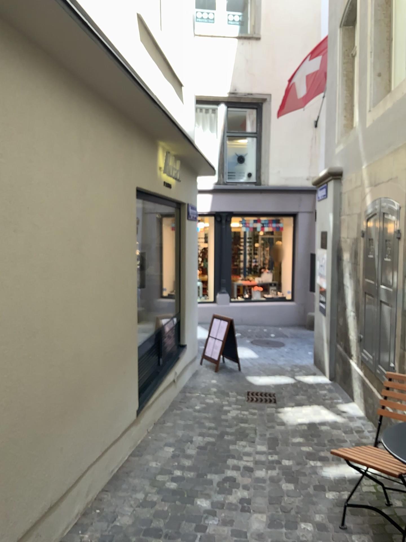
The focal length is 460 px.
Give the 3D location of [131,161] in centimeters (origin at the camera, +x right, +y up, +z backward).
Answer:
(-58, 86, -362)

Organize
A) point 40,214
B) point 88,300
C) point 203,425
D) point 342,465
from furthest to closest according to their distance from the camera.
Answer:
point 203,425 > point 342,465 > point 88,300 > point 40,214

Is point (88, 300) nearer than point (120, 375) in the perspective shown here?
Yes

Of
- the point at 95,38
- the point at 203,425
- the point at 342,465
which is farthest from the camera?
the point at 203,425

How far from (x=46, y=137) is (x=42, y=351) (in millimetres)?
1058

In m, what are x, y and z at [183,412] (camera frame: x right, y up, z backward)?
(-0.21, -1.51, -4.80)

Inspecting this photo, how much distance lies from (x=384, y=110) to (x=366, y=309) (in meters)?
1.97

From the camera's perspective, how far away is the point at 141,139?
3.90m

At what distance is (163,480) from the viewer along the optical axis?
3.27m

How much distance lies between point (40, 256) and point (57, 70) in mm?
974

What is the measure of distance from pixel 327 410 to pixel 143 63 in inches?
155

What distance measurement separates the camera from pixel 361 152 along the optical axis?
4.82 metres

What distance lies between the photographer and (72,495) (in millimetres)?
2623

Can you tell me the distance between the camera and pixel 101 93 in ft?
9.22

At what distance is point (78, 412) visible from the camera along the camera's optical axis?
270 cm

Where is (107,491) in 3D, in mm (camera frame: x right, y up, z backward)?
(-648, -1494, -3074)

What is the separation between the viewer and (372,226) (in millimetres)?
4605

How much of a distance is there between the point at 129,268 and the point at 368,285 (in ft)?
8.54

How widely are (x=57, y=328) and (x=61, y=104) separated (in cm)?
118

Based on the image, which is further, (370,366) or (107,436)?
(370,366)

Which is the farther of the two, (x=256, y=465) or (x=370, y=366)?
(x=370, y=366)

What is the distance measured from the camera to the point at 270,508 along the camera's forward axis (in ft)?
9.70

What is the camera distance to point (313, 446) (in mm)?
3967
